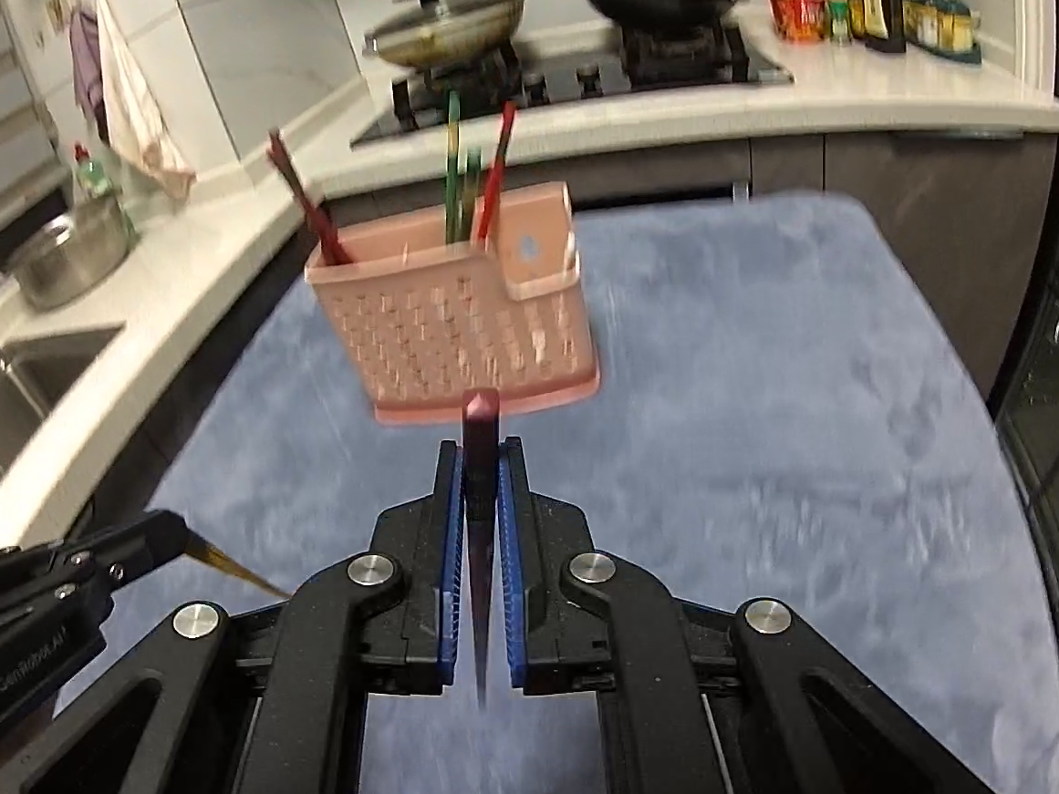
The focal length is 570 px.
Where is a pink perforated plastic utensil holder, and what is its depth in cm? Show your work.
Pixel: (430, 322)
Endpoints: (338, 337), (581, 288)
Apparent span = √((581 - 338)² + (337 - 288)²) = 248 px
Actual span ≈ 18.1 cm
Distance from the camera = focal length · actual span / apparent span = 570 · 18.1 / 248 = 41.6 cm
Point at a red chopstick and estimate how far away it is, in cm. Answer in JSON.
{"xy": [319, 223], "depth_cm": 40.6}
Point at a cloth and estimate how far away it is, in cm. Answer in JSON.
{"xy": [141, 137], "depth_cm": 80.3}
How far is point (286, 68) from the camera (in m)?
1.041
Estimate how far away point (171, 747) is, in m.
0.042
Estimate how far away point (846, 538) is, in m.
0.269
